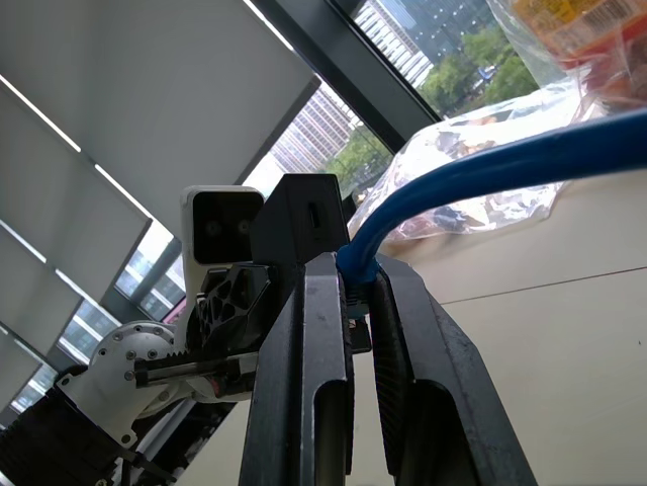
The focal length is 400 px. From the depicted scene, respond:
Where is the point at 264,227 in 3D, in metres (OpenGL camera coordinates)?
(-0.020, 0.006, -0.147)

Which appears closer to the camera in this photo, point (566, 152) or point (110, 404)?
point (566, 152)

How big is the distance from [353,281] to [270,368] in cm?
2.9

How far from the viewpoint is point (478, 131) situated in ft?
1.70

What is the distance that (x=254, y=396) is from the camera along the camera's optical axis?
60mm

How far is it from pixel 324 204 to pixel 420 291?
0.07m

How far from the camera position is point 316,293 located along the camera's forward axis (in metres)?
0.07

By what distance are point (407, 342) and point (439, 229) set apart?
47.0 cm

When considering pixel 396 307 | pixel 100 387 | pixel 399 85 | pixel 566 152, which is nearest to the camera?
pixel 566 152

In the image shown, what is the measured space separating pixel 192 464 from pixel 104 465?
0.43 metres

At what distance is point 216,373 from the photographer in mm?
175

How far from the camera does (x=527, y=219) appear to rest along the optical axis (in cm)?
41.1

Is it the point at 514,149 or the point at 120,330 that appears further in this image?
the point at 120,330

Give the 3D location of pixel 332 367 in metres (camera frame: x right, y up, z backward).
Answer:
(0.002, -0.019, -0.061)

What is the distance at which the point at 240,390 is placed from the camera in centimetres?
17.7

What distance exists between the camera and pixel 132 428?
0.23 meters

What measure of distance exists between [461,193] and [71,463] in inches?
9.66

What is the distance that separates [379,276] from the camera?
0.274 ft

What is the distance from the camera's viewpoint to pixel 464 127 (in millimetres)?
538

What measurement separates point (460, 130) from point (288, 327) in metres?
0.54

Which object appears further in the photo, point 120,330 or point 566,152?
point 120,330

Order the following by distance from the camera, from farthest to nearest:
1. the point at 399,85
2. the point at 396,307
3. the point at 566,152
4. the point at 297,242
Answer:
1. the point at 399,85
2. the point at 297,242
3. the point at 396,307
4. the point at 566,152

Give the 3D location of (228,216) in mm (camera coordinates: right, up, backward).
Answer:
(-48, 14, -216)
